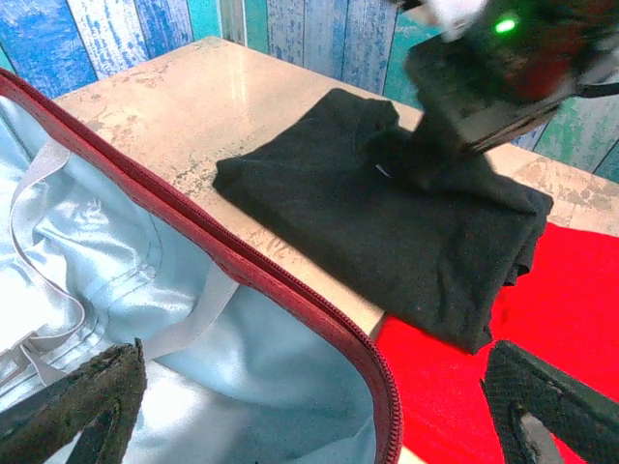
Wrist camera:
depth to the soft black shirt at <319, 222> (mm) = 327
estimated depth of point <61, 33> (mm) = 487
camera range to point <297, 394> (mm) = 199
point <507, 82>/point <138, 87> closer to camera = point <507, 82>
